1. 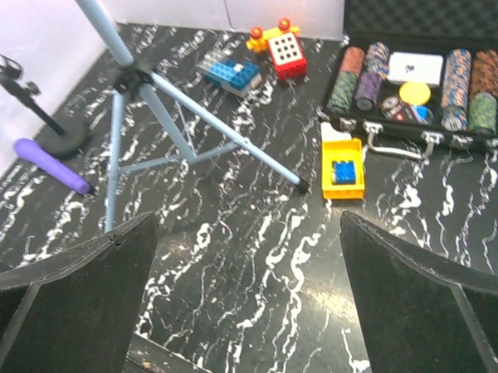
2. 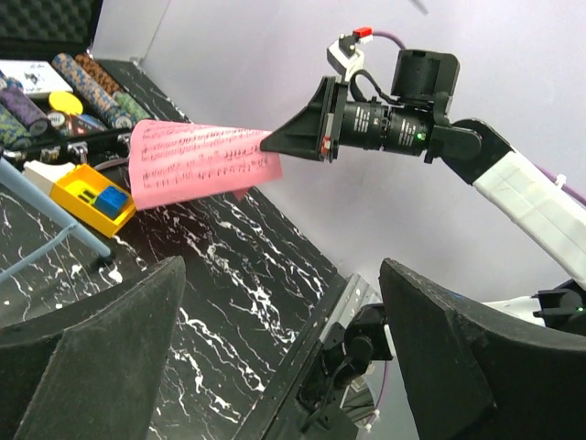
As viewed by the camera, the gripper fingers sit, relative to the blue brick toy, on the right.
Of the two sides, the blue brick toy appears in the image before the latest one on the right.
